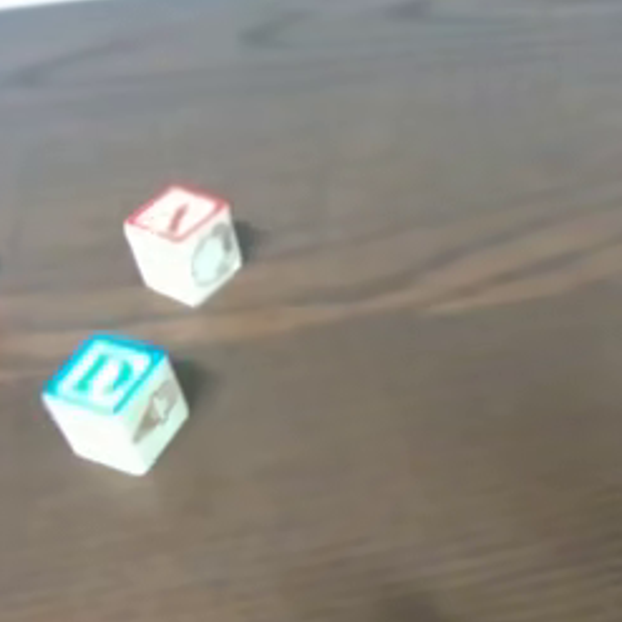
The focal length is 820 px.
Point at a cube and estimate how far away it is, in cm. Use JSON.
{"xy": [114, 396], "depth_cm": 25.5}
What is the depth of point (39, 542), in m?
0.256
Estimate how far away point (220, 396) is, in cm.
29.3
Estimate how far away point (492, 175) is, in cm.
37.7
